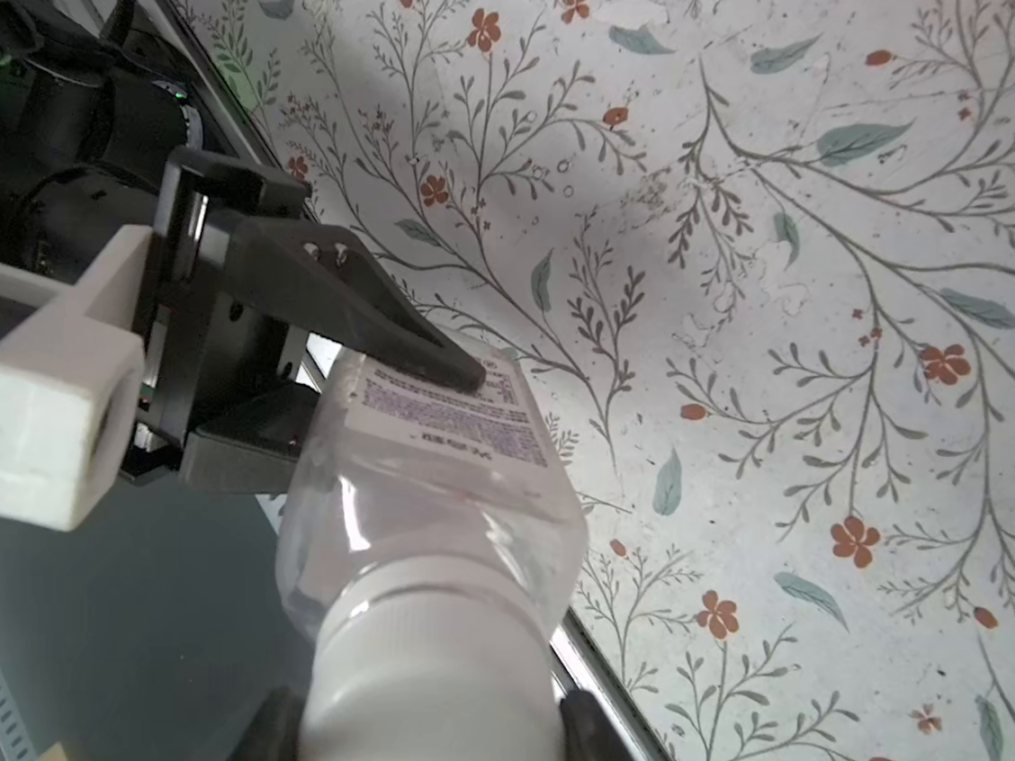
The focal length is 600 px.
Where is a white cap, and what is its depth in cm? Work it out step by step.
Location: (429, 727)
Endpoints: (302, 722), (560, 722)
Apparent span = 560 − 302 = 258 px
Real span ≈ 3.5 cm
Depth = focal length × real span / apparent span = 600 × 3.5 / 258 = 8.1 cm
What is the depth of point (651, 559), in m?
0.285
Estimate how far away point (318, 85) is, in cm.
35.3
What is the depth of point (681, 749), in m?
0.284
